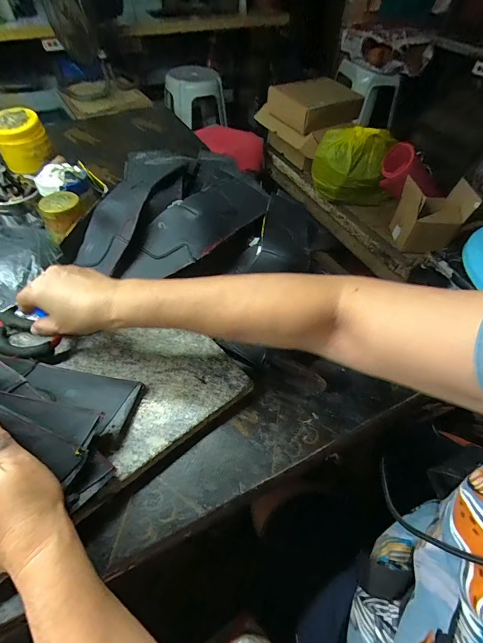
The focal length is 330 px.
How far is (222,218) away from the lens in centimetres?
47.1

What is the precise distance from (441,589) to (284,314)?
24.6cm

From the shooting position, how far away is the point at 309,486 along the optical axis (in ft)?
1.80

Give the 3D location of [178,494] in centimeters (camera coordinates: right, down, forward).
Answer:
(-6.3, 17.5, 32.0)

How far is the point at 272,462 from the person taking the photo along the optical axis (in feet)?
1.11

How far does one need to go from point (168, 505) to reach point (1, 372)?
0.21m

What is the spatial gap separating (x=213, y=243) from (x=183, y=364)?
0.561 ft

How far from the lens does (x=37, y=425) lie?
28.7 centimetres

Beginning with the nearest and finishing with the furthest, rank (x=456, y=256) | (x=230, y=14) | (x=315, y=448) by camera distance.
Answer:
(x=315, y=448) < (x=456, y=256) < (x=230, y=14)

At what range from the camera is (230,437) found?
0.36 m

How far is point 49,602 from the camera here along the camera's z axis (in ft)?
0.70

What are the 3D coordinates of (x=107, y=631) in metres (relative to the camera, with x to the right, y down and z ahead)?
(-0.092, 0.215, 0.214)

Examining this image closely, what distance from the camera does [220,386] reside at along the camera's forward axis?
376mm

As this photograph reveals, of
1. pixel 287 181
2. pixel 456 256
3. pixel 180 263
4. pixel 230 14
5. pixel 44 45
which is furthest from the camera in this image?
pixel 230 14

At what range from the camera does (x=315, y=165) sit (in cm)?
106.0

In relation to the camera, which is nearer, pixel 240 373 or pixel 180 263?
pixel 240 373

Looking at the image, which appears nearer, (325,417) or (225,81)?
(325,417)

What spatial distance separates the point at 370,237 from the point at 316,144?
14.99 inches

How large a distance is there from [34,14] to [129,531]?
2404 mm

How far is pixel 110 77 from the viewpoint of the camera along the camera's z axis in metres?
1.60

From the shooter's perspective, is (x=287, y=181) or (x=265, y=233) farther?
(x=287, y=181)

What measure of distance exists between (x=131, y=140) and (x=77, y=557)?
86.0 centimetres

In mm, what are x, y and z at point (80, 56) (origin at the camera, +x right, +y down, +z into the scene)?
(-729, -1193, 1552)
